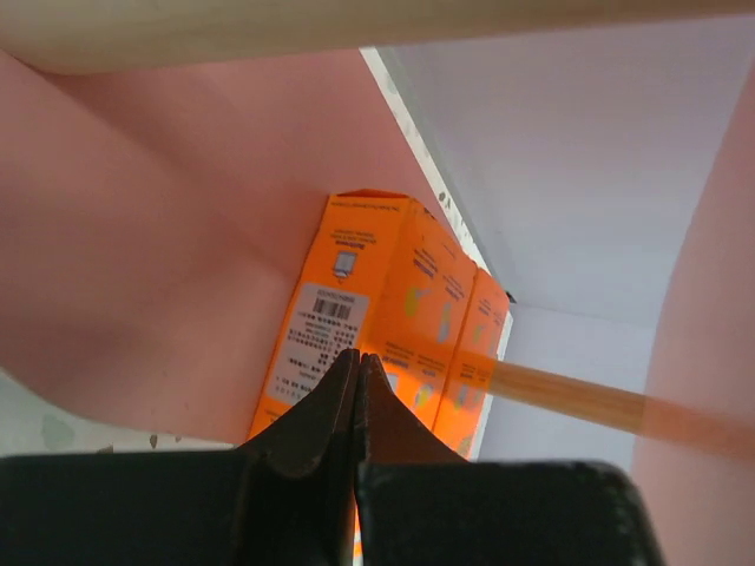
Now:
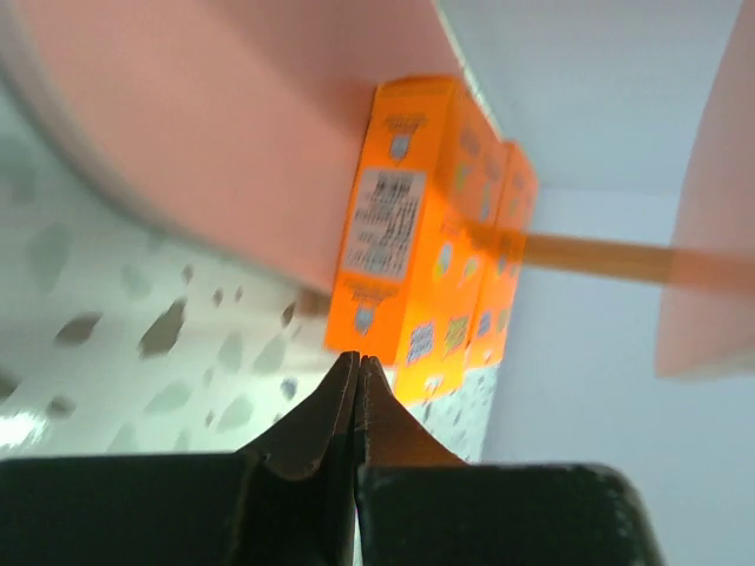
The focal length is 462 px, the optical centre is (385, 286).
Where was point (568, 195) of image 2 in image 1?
[545, 308]
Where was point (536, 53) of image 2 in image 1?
[513, 174]
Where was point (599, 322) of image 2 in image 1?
[575, 446]
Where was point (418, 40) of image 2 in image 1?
[384, 155]
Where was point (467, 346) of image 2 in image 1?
hidden
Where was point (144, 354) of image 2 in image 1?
hidden
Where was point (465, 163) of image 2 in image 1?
[419, 287]
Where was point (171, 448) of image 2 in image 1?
out of view
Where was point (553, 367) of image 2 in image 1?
hidden
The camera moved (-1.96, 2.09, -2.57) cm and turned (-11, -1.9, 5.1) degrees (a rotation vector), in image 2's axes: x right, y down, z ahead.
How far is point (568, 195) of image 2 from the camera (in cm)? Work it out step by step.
Same point in image 1: (545, 308)
Lens distortion: small
Without the rotation = (545, 308) rotated by (11, 1.9, -5.1) degrees = (562, 203)
Shift in y = 203 − 195 = 8 px, too small to triangulate
Estimated depth ≈ 75.6 cm
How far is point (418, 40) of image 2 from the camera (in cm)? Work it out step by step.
Same point in image 1: (384, 155)
Lens distortion: small
Without the rotation = (384, 155) rotated by (11, 1.9, -5.1) degrees = (383, 52)
Shift in x = 383 − 418 = -35 px
Pixels from centre = 383 − 385 = -2 px
Depth = (focal length × move right − pixels from centre × move ahead) / shift = (462 × (-1.96) − (-2) × (-2.57)) / (-35) = (-905.52 − 5.14) / (-35) = -910.66 / (-35) = 26.0 cm
